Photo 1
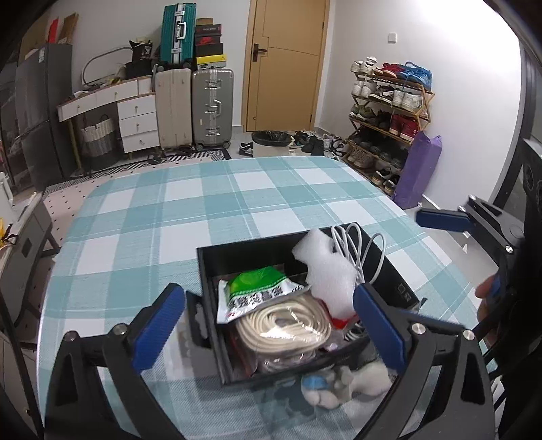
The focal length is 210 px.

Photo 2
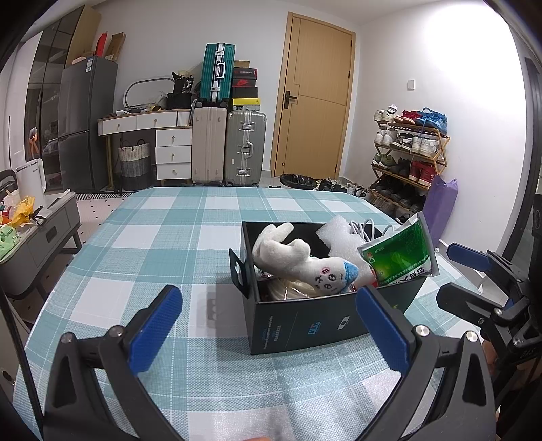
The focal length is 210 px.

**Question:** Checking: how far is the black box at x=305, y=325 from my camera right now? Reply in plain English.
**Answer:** The z-distance from the camera to the black box at x=305, y=325 is 0.15 m.

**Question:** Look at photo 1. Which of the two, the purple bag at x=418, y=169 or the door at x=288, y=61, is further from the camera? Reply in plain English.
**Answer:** Comparing how far the purple bag at x=418, y=169 and the door at x=288, y=61 are from the camera, the farther is the door.

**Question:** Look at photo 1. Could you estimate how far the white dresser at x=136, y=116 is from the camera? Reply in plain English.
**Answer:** Along the camera's viewing axis, the white dresser at x=136, y=116 is 1.27 m out.

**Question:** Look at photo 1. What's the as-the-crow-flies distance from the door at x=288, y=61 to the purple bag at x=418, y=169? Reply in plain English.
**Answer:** The distance separating the door at x=288, y=61 and the purple bag at x=418, y=169 is roughly 1.78 m.

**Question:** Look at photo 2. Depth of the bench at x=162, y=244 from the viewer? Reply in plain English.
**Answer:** Along the camera's viewing axis, the bench at x=162, y=244 is 0.29 m out.

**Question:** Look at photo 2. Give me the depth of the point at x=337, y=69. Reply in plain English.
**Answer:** From the look of it, the point at x=337, y=69 is 1.92 m from the camera.

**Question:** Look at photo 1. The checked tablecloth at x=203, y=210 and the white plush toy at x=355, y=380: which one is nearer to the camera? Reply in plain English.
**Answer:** The checked tablecloth at x=203, y=210 and the white plush toy at x=355, y=380 differ in depth, and the closer of them is the white plush toy.

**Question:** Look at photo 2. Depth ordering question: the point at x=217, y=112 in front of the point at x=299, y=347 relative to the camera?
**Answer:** no

